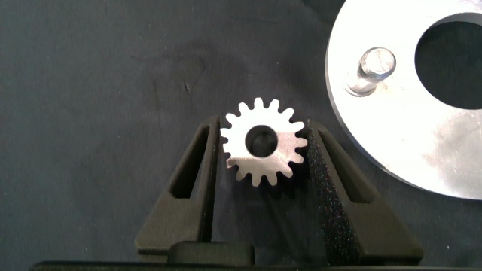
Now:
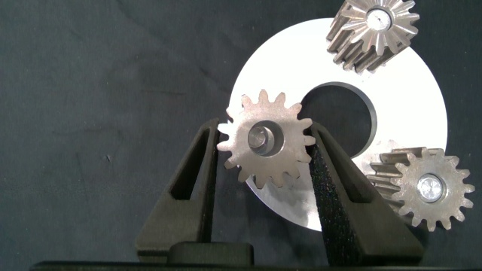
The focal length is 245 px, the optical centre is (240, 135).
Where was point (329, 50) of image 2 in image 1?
out of view
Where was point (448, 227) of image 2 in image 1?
out of view
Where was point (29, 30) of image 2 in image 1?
out of view
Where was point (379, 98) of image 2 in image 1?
out of view
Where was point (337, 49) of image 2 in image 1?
out of view
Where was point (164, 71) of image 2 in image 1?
out of view
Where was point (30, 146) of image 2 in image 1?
[108, 69]
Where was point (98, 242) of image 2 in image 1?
[168, 178]
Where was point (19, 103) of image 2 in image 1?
[102, 25]
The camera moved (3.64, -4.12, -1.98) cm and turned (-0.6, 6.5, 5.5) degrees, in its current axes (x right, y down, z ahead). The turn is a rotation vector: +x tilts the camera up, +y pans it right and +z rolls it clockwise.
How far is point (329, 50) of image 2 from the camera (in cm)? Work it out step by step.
Same point in image 1: out of view, so can't triangulate
Depth ≈ 15.1 cm
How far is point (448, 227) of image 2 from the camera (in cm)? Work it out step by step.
Same point in image 1: out of view, so can't triangulate
Depth ≈ 12.0 cm
